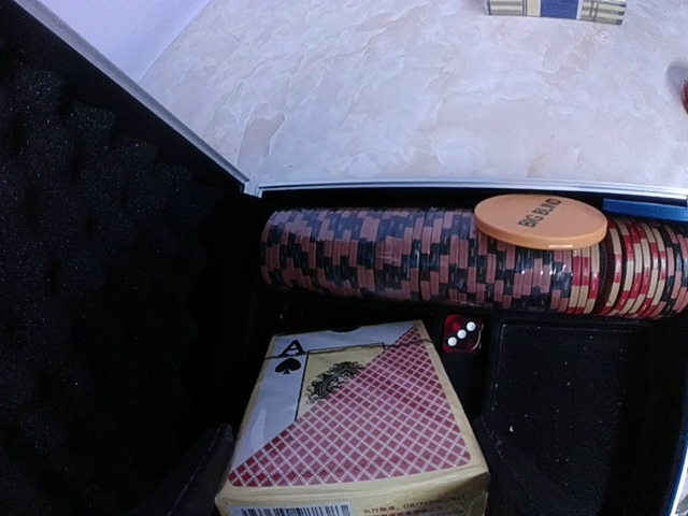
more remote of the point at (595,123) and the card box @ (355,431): The point at (595,123).
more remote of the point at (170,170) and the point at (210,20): The point at (210,20).
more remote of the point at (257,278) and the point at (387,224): The point at (257,278).
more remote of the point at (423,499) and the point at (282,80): The point at (282,80).
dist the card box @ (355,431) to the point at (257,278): 10cm.
